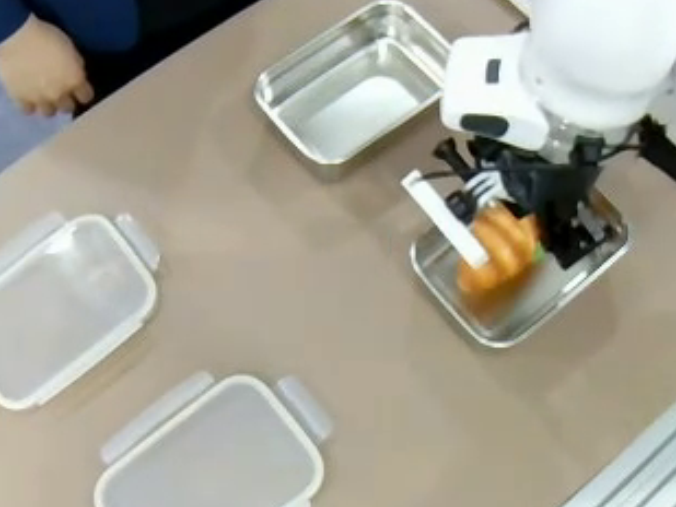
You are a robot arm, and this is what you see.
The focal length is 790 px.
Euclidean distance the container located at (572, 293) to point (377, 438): 21 centimeters.
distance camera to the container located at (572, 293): 66 centimeters.
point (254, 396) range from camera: 69 centimeters.
